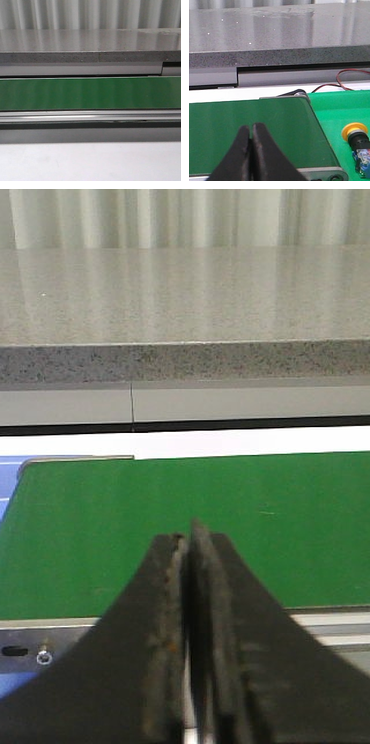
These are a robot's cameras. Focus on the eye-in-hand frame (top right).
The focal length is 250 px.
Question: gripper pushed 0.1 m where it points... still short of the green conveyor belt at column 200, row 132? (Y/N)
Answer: Y.

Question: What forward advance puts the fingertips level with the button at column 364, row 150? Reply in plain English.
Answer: The along-axis distance from the fingertips to the button at column 364, row 150 works out to 17.8 cm.

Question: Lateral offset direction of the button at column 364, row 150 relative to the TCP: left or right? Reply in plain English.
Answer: To grasp the button at column 364, row 150, the jaws have to slide right.

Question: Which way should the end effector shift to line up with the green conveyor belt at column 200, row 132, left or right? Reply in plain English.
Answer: Relative to the gripper, the green conveyor belt at column 200, row 132 is on the left.

